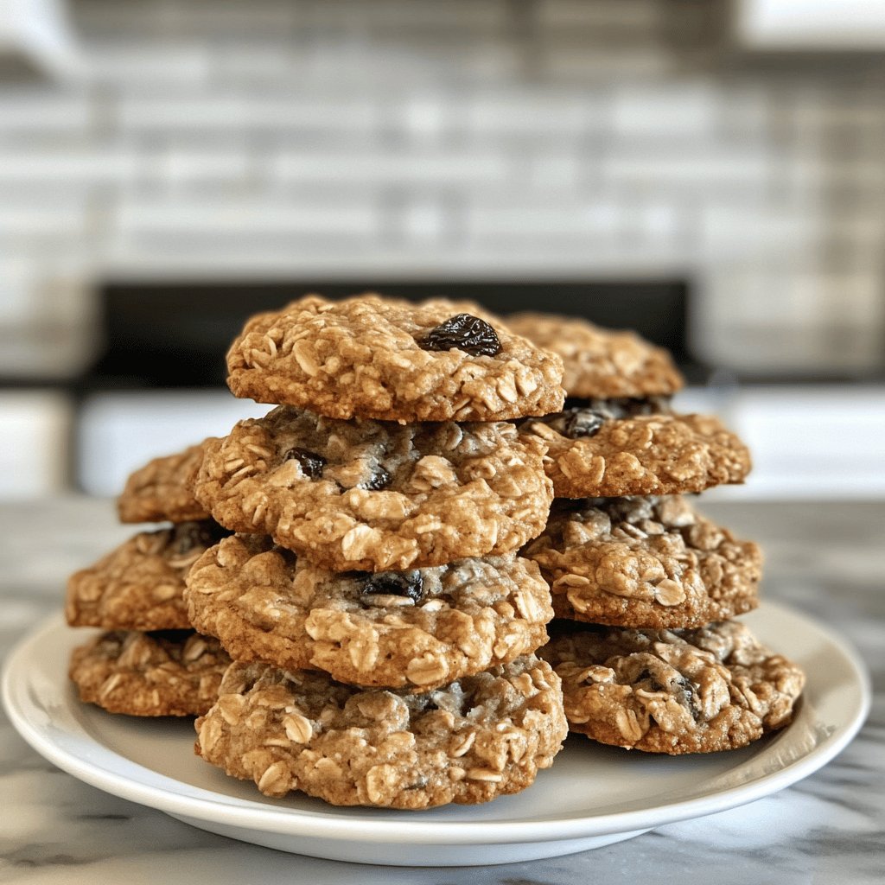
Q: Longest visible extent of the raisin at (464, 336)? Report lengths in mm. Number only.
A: 16
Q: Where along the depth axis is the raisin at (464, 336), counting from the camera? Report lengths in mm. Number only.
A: 344
